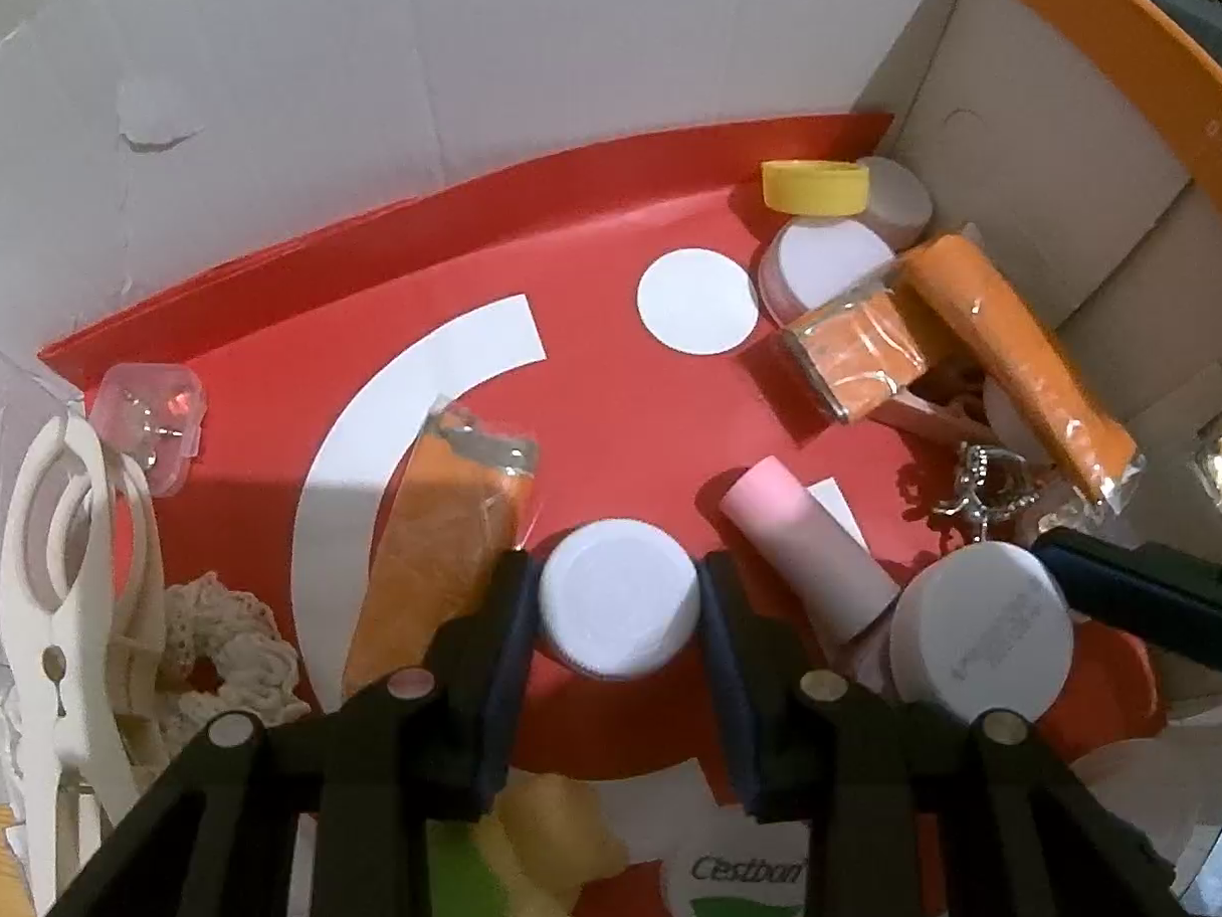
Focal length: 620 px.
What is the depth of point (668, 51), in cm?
12.3
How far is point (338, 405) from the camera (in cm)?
14.0
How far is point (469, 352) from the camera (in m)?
0.149
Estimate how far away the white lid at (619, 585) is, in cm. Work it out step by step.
True size ≈ 3.0 cm
Opposite edges: (619, 519), (619, 678)
Size in pixels = 678 − 519 = 159 px
Depth = focal length × true size ÷ size in pixels = 620 × 3.0 ÷ 159 = 11.7 cm
